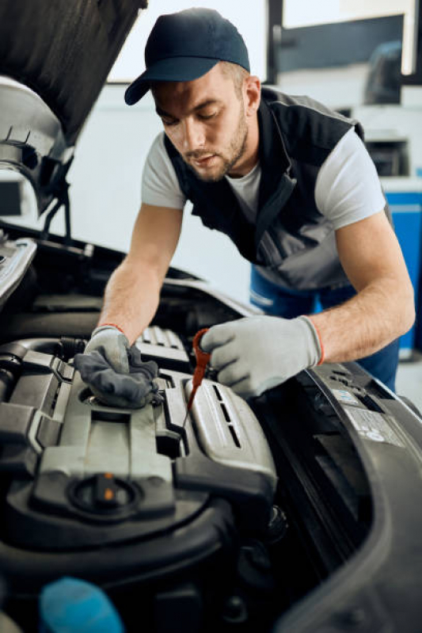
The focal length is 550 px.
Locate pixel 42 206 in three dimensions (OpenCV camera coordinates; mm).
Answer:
(-415, -271, 1350)

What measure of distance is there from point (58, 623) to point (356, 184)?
96cm

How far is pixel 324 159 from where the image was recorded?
1.16 m

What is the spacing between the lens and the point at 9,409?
73 centimetres

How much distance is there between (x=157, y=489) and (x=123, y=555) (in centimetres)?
10

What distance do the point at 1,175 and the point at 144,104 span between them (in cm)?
110

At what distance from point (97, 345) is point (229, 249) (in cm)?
311

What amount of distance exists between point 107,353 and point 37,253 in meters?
0.63

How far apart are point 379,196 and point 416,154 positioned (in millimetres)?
3005

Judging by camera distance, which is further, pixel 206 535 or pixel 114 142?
pixel 114 142

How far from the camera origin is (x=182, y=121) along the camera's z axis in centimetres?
108

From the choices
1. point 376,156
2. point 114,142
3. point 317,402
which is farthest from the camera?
point 114,142

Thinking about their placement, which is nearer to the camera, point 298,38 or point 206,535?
point 206,535

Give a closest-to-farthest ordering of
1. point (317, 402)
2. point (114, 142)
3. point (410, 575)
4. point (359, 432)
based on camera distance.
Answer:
point (410, 575)
point (359, 432)
point (317, 402)
point (114, 142)

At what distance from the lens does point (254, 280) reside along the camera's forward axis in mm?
1874

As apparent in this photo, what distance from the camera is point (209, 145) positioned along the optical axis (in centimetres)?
112

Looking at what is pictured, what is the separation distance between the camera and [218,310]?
4.73 ft

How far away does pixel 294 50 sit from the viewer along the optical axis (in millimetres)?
3330

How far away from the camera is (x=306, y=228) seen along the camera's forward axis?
1394 mm

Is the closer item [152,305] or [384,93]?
[152,305]

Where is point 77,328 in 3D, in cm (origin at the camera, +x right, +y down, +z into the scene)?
(-30, 3, 124)

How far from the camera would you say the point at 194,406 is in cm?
88

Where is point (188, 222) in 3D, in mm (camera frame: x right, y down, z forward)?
(-164, -696, 4051)
